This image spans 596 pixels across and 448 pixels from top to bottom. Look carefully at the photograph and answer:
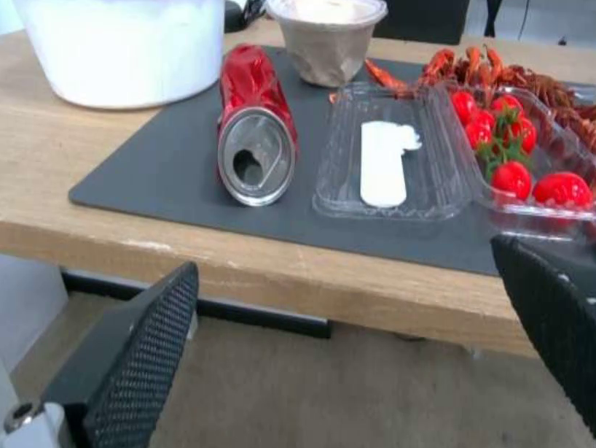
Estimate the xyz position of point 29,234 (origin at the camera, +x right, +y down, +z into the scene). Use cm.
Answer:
(-18.3, 0.5, 24.7)

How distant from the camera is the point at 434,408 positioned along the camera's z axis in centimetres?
100.2

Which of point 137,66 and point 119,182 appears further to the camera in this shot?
point 137,66

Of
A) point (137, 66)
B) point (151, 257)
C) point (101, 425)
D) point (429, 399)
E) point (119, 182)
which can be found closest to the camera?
point (101, 425)

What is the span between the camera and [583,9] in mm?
2170

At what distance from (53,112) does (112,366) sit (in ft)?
1.244

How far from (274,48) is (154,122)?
10.92 inches

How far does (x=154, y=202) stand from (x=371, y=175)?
16.6 cm

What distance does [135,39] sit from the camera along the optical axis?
34.0 cm

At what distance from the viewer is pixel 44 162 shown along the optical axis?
0.993 ft

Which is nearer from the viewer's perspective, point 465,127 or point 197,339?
point 465,127

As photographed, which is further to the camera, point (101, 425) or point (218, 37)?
point (218, 37)

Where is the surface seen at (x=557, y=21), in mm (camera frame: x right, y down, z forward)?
(1689, -987, 2229)

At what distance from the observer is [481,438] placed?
0.946 metres

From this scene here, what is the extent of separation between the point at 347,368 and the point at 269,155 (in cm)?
93.4

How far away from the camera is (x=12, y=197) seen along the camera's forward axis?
0.875ft

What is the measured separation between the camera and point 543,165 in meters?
0.287

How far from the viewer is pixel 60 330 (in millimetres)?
1180

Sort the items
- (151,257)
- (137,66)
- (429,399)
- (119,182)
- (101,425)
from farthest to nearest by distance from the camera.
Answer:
1. (429,399)
2. (137,66)
3. (119,182)
4. (151,257)
5. (101,425)

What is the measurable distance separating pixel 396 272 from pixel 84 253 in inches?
8.08

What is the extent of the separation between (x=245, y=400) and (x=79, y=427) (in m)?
1.007

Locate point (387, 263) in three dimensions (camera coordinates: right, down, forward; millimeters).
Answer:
(56, 19, 221)

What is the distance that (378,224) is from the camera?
24.4 centimetres
